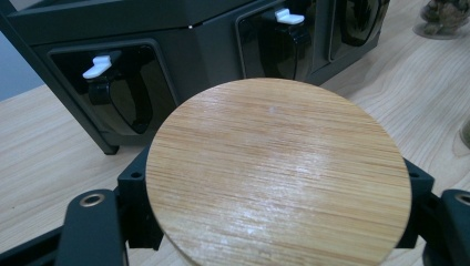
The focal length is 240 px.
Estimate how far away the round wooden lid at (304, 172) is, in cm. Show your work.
Actual size: about 7.2 cm
Edge pixels: (146, 172), (407, 172)
Size in the image = 407 - 146 = 261 px
Distance = focal length * actual size / size in the image = 240 * 7.2 / 261 = 6.6 cm
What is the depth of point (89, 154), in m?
0.274
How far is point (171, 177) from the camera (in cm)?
6.6
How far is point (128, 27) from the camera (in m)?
0.173
